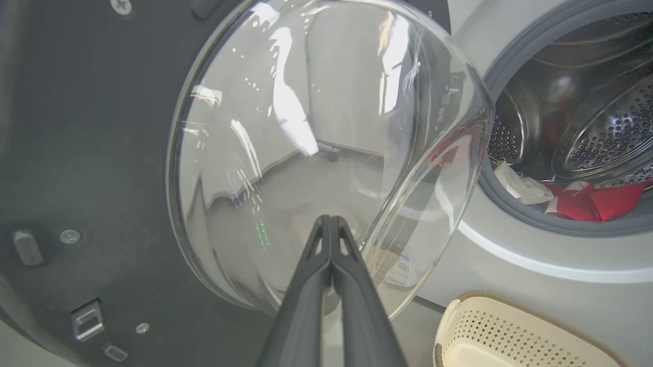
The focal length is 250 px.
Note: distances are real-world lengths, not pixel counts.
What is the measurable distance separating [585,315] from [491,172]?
30.5 cm

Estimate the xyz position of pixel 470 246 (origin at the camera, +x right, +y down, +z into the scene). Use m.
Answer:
(0.267, 0.095, 0.463)

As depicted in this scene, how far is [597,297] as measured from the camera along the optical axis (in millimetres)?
389

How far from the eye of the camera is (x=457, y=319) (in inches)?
19.35

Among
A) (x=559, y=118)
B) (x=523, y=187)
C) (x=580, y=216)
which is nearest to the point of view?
(x=580, y=216)

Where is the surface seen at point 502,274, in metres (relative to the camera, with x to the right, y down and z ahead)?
(0.325, 0.148, 0.456)

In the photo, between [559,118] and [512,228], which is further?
[559,118]

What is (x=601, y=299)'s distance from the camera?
1.273ft

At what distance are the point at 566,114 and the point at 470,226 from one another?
35.2 centimetres

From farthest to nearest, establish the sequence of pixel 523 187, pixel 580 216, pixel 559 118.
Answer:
pixel 559 118 → pixel 523 187 → pixel 580 216

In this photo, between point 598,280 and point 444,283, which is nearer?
point 598,280

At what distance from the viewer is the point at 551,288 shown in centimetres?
42.1

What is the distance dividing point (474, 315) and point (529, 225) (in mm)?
213

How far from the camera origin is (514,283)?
1.481 feet

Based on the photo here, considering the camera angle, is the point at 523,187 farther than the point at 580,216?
Yes

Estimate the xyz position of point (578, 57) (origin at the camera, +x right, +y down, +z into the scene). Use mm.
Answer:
(490, -270, 457)

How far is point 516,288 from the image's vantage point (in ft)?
1.490

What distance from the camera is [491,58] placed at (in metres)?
0.335

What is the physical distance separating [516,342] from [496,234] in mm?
233

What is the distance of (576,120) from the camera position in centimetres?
51.8

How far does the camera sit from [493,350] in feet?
1.651

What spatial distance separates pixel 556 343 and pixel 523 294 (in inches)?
3.92

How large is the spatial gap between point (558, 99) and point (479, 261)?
0.397 metres
